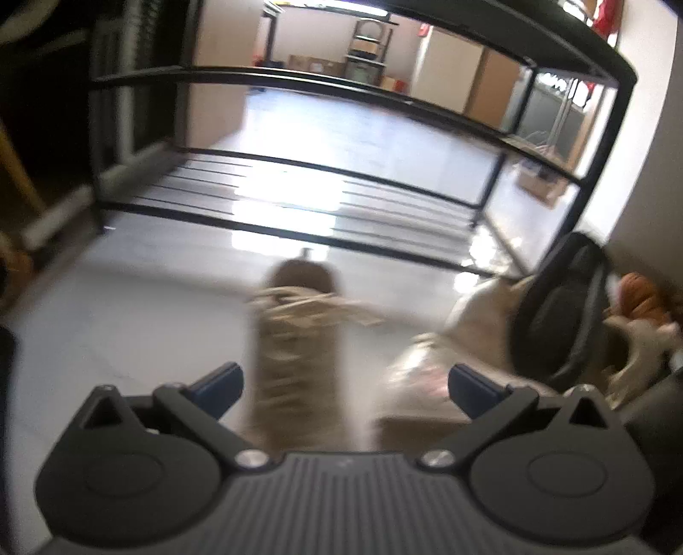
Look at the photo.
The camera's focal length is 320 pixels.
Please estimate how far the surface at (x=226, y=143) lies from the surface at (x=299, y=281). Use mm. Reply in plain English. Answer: I'd say 776 millimetres.
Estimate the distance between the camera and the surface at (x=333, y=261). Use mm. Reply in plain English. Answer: It's about 487 millimetres away.
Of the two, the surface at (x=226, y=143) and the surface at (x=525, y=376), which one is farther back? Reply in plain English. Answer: That's the surface at (x=226, y=143).
